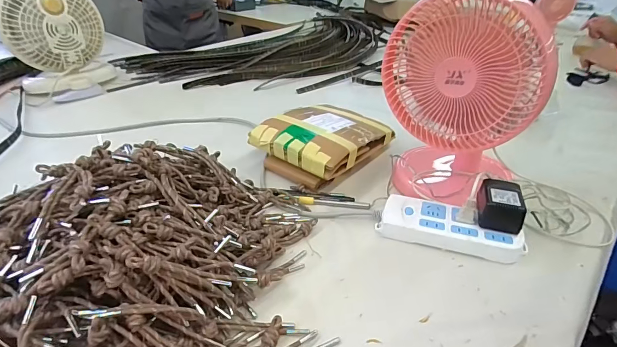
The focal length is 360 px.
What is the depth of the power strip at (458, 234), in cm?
51.0
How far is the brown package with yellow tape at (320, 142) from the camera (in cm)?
69.0
